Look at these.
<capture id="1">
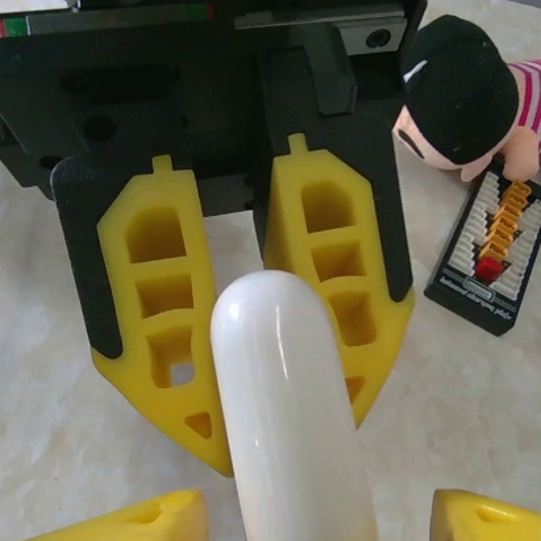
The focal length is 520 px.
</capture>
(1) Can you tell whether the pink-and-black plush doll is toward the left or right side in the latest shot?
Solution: Right
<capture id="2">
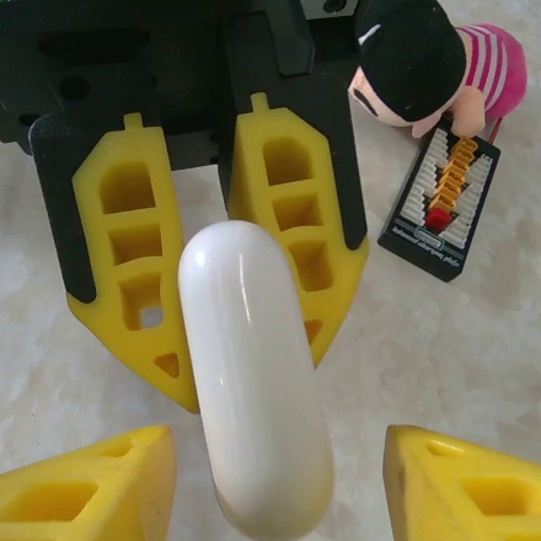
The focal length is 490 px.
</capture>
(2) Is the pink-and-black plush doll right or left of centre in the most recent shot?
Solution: Right
